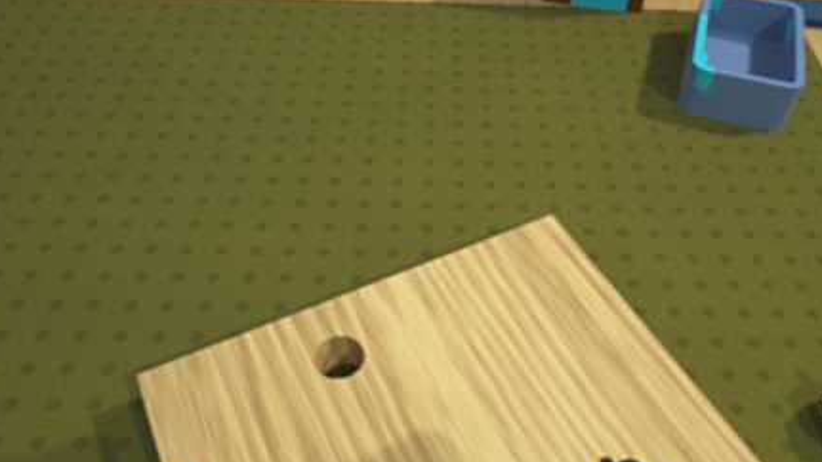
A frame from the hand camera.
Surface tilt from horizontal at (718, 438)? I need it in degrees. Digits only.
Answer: 0
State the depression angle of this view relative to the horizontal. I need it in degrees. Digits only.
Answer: 48
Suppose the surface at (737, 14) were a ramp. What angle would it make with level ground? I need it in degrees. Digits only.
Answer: 90
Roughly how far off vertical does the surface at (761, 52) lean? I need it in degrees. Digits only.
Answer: 90
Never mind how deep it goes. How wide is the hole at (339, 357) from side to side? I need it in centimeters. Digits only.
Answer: 1.4
